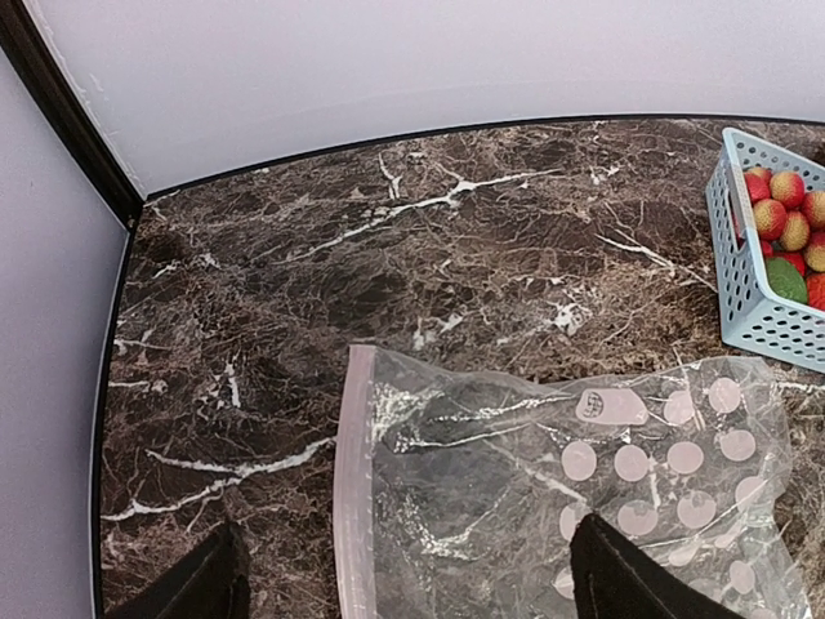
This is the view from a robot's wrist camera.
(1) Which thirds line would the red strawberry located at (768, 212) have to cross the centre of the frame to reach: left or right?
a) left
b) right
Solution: a
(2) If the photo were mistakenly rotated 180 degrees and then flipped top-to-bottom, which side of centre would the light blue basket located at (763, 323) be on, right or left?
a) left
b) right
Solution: a
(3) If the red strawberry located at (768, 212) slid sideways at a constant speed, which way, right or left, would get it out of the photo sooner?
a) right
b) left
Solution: a
